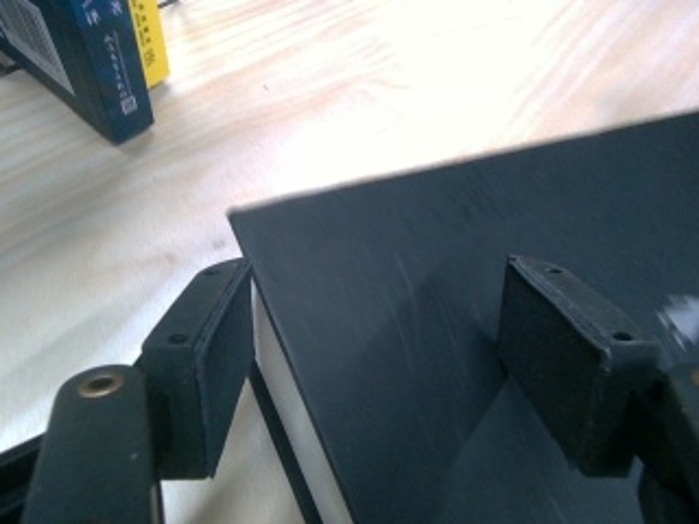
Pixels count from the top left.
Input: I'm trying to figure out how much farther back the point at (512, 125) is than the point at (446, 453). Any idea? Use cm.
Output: 13.5 cm
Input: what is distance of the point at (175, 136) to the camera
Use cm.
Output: 16.5 cm
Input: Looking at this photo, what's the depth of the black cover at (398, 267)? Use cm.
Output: 10.4 cm
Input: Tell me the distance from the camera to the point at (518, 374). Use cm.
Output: 8.9 cm
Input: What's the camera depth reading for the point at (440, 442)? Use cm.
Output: 8.4 cm
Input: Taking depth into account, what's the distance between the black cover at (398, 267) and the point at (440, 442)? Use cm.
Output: 3.7 cm
